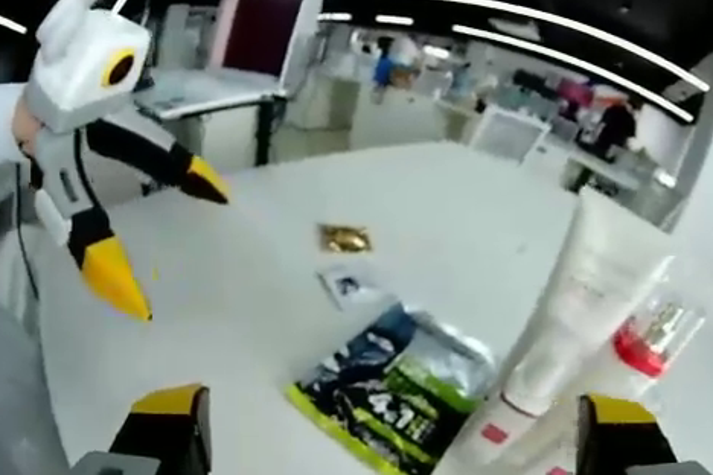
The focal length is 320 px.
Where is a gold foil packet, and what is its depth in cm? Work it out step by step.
Pixel: (349, 239)
Edge pixels: (320, 238), (369, 238)
Size in pixels = 369 - 320 = 49 px
Physical size ≈ 6.2 cm
Depth = focal length × physical size / size in pixels = 320 × 6.2 / 49 = 40.5 cm
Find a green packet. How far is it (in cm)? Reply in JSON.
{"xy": [396, 392], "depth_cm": 23.1}
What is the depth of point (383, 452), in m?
0.186
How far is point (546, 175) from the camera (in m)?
2.100
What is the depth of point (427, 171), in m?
0.719
